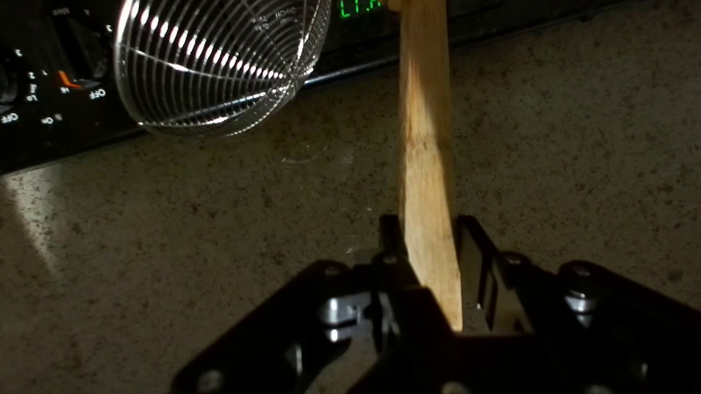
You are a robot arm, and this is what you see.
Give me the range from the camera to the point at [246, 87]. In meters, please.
0.340 m
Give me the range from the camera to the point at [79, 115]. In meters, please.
0.323 m
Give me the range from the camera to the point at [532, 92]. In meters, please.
0.459 m
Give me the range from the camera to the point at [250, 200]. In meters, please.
0.437 m
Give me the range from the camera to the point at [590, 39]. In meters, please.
0.463 m
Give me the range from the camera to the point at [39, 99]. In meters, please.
0.314 m
